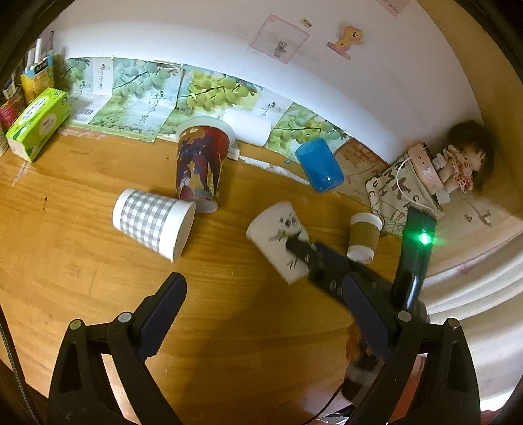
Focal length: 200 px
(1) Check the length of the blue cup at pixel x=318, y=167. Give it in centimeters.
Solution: 11 cm
